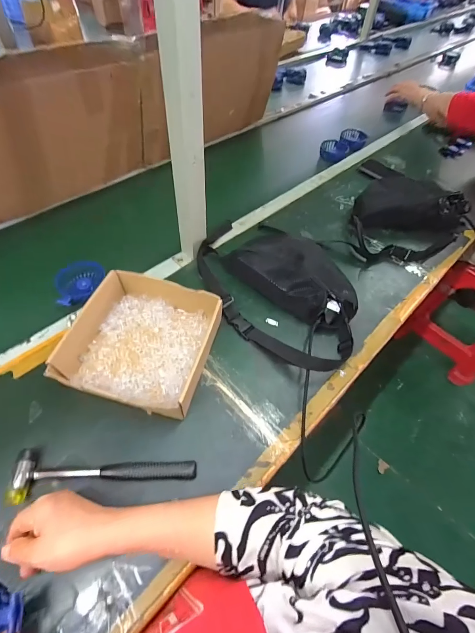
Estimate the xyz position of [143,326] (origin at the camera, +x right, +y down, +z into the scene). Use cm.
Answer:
(-16.8, 1.9, 55.8)

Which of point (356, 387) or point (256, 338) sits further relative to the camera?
point (356, 387)

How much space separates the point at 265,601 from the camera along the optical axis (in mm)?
276

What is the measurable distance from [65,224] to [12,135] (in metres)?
0.223

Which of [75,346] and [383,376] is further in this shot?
[383,376]

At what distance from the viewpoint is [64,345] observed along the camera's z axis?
47.0 centimetres

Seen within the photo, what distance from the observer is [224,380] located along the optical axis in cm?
52.1

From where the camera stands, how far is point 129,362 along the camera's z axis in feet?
1.700

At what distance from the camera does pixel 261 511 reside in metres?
0.342

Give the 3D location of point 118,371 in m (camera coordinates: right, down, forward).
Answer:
(-0.192, 0.090, 0.505)

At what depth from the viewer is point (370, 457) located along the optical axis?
3.595ft

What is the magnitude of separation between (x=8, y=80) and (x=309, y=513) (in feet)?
2.536

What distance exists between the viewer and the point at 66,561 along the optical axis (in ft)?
1.064

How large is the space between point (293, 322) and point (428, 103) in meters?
0.881

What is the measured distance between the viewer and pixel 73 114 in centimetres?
61.7

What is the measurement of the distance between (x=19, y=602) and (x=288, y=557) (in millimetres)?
279

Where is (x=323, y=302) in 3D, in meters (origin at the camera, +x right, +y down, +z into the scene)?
(0.156, -0.026, 0.565)

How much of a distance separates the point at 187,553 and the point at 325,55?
1.789m

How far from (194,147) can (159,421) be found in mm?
434

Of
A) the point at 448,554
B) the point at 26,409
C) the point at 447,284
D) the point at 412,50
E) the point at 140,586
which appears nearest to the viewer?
the point at 140,586

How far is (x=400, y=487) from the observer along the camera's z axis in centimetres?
107.0

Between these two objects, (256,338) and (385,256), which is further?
(385,256)

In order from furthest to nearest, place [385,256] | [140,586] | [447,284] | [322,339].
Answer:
[447,284] > [385,256] > [322,339] > [140,586]
